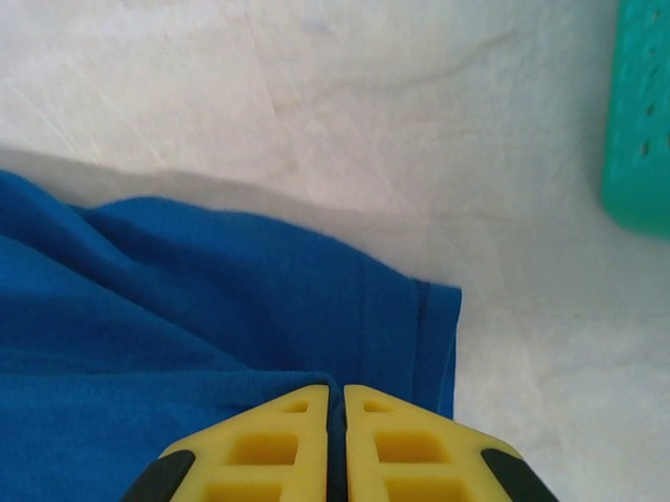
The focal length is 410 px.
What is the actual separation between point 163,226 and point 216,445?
0.093 meters

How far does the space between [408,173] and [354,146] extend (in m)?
0.022

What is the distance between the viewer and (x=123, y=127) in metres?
0.151

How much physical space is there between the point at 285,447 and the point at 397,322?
76 millimetres

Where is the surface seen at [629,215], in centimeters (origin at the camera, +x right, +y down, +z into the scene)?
(9.8, -1.2, 13.3)

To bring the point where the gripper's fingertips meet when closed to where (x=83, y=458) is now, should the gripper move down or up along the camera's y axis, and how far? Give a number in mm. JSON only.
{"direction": "down", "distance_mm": 29}

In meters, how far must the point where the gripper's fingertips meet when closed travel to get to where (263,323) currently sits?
0.053

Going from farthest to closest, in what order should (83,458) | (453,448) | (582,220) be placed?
1. (582,220)
2. (83,458)
3. (453,448)

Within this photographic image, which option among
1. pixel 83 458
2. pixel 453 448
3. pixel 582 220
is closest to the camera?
pixel 453 448

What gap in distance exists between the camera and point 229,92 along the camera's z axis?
0.496 feet

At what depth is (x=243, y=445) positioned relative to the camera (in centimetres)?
7.0

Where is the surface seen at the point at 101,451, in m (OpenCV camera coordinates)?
(-0.071, 0.062, 0.126)

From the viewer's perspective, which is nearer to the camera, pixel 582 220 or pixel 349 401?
pixel 349 401

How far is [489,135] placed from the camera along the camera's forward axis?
0.150 meters

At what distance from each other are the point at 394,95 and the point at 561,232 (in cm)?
7.9

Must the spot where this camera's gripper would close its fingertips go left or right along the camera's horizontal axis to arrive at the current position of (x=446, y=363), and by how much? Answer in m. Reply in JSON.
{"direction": "right", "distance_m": 0.038}

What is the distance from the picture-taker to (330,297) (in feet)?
0.460

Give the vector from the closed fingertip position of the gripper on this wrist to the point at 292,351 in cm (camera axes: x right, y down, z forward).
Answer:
(-1.4, -0.2, 4.5)

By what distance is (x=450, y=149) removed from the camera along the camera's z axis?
150 mm

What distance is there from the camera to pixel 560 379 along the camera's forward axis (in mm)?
147

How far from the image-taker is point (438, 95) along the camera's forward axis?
0.151 meters

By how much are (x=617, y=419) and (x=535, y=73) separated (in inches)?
5.11

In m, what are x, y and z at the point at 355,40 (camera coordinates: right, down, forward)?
(0.009, -0.079, 0.152)

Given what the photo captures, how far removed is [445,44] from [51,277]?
0.160 metres

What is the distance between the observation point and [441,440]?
67 mm

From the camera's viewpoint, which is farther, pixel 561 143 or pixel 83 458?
pixel 561 143

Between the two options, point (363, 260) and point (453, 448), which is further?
point (363, 260)
